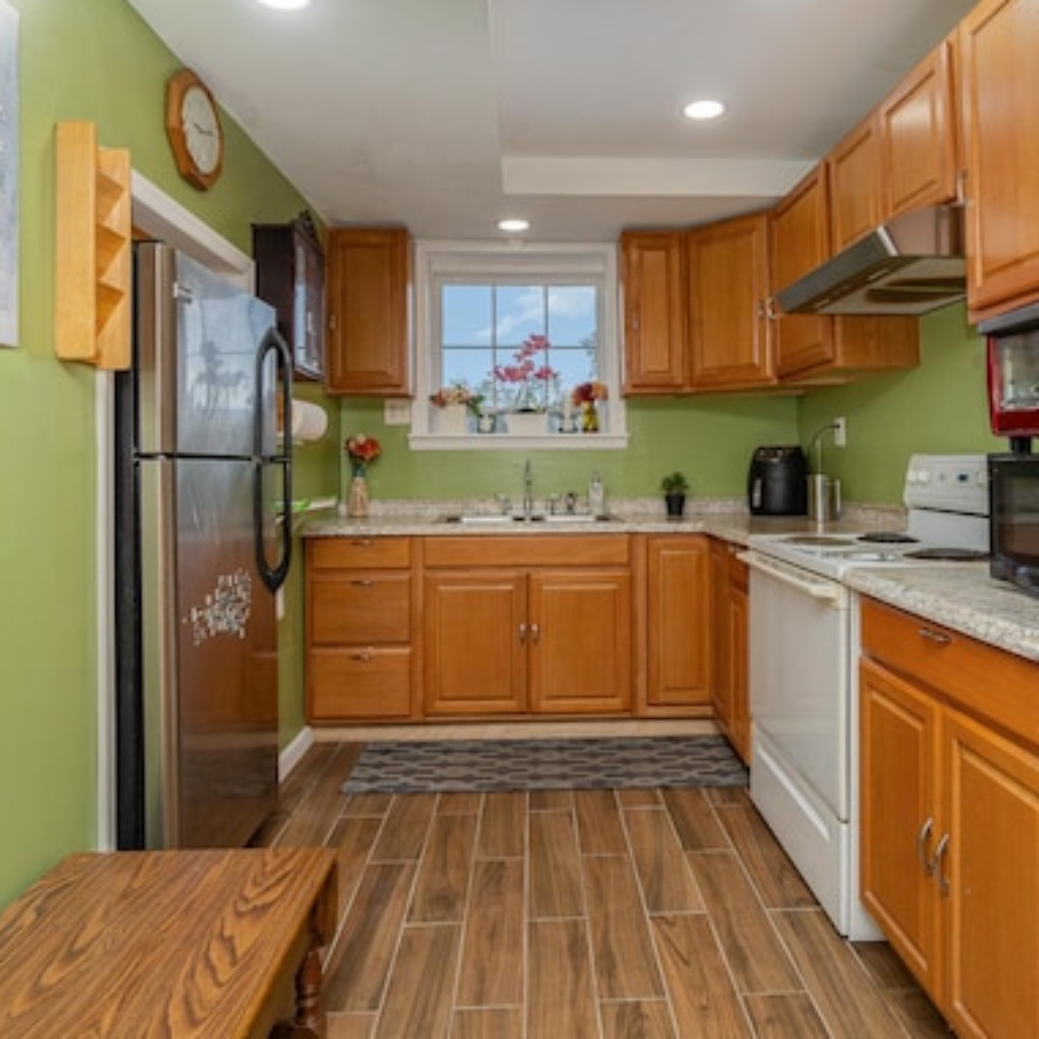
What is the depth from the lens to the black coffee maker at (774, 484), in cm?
371.9
